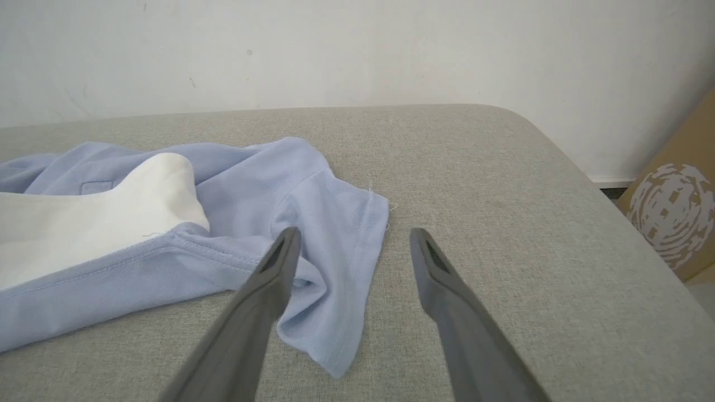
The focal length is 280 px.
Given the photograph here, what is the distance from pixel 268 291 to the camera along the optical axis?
0.08 metres

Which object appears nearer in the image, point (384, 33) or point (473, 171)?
point (473, 171)

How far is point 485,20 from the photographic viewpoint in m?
0.45

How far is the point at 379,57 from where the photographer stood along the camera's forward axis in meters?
0.49

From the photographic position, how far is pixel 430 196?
252mm

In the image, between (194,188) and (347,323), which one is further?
(194,188)

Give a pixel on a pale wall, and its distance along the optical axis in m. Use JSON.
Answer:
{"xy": [335, 51], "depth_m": 0.484}

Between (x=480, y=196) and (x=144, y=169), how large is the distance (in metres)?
0.28

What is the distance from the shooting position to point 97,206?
198mm

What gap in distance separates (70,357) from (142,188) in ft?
0.38

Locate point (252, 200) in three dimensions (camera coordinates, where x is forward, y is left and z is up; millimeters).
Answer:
(236, 92, 18)

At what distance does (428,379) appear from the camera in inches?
6.15

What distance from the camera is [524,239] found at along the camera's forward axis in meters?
0.22

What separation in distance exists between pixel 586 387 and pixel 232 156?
310mm

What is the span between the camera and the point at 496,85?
0.53 metres

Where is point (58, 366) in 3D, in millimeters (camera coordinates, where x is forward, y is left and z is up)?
(157, 186, -90)

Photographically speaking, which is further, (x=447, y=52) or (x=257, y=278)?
(x=447, y=52)

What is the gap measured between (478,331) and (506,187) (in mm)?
238
